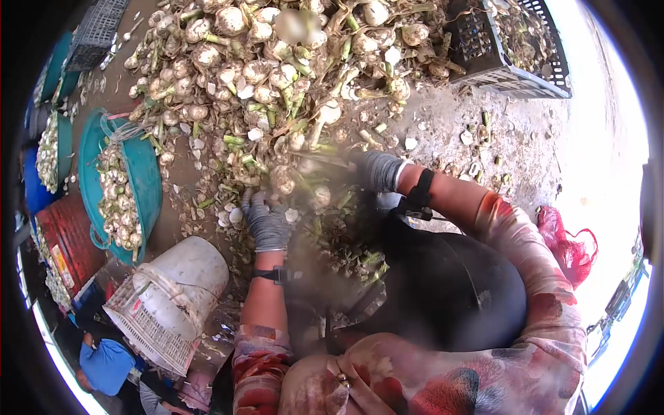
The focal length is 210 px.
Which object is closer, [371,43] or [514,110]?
[371,43]

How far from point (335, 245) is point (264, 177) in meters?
0.249

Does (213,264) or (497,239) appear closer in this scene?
(497,239)

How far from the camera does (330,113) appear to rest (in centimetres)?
39.2

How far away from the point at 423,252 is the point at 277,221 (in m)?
0.268

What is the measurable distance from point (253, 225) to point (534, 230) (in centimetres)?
49.7

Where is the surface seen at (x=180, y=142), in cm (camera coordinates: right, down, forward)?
(-44.8, -20.1, 47.8)

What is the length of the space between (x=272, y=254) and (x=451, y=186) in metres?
0.332

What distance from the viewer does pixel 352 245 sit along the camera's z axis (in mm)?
547

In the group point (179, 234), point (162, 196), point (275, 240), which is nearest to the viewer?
point (275, 240)

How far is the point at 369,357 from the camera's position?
17.2 centimetres

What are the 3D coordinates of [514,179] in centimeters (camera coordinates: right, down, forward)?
(57.6, -10.2, 49.0)

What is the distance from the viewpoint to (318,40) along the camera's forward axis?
0.273 m

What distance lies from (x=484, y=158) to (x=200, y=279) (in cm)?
86.0

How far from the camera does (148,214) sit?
1.408 feet

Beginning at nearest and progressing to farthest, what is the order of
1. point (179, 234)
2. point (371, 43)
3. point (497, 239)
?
point (497, 239) → point (371, 43) → point (179, 234)

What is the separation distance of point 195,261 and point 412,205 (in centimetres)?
58.7

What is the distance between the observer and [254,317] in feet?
1.008

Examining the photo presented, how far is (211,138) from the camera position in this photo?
0.473 m

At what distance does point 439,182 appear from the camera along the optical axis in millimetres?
313

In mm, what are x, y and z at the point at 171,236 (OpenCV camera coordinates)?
(-581, 91, 598)

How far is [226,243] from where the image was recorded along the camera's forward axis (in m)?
0.598

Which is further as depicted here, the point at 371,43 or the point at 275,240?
the point at 275,240
